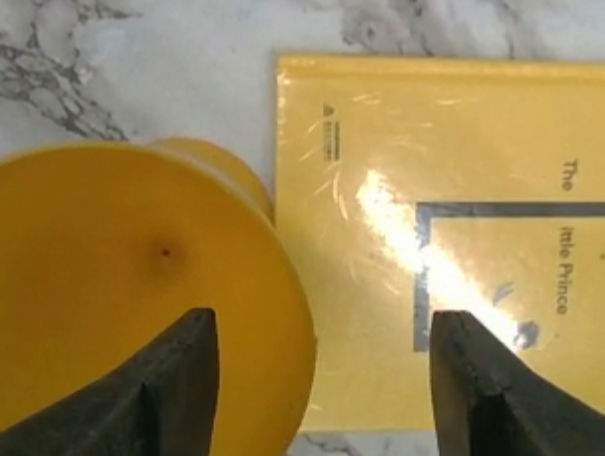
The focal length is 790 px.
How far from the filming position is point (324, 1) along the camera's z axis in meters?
0.31

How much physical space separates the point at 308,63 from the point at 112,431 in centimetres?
22.7

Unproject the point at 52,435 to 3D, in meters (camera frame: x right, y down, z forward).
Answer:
(-0.028, 0.023, 0.089)

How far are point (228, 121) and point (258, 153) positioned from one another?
17 mm

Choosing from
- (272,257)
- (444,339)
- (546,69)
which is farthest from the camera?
(546,69)

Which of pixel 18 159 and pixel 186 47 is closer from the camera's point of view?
pixel 18 159

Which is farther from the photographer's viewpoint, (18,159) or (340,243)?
(340,243)

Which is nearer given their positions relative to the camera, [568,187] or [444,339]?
[444,339]

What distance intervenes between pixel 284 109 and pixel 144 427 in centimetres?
21.6

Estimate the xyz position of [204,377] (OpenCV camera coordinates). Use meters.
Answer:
(-0.016, 0.025, 0.134)

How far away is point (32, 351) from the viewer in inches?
6.85

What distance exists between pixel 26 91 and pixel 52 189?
16.7 cm

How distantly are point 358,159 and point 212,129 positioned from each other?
0.06 m

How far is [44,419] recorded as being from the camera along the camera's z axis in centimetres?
9.5

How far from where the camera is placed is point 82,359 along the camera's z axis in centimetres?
17.9

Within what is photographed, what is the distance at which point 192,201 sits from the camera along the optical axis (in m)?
0.16

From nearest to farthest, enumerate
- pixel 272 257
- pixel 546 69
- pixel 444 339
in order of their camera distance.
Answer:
pixel 444 339 < pixel 272 257 < pixel 546 69

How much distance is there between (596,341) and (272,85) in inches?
6.62

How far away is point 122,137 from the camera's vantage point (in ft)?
1.02

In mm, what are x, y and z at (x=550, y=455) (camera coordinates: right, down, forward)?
(25, 23, 77)

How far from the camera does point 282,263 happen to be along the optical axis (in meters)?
0.16

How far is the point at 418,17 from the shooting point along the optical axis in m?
0.31

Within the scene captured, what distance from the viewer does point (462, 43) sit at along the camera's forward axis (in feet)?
1.03
